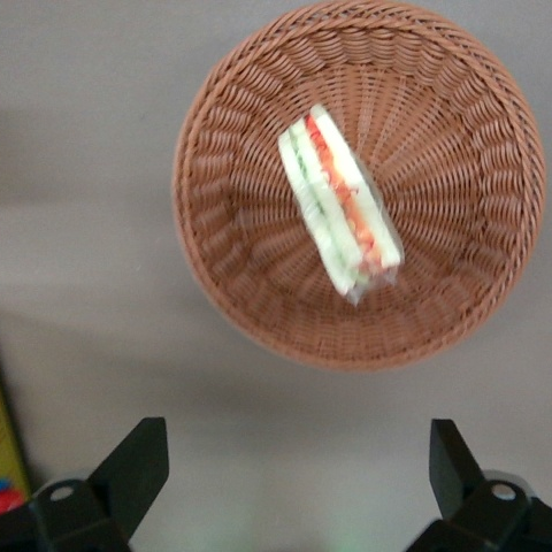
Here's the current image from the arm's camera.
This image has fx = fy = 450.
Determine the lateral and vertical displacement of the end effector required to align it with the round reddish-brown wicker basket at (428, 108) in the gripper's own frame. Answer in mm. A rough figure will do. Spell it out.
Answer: Eighty-nine millimetres to the right, one hundred fifty-eight millimetres up.
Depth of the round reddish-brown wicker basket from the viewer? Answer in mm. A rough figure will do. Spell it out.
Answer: Three hundred sixty millimetres.
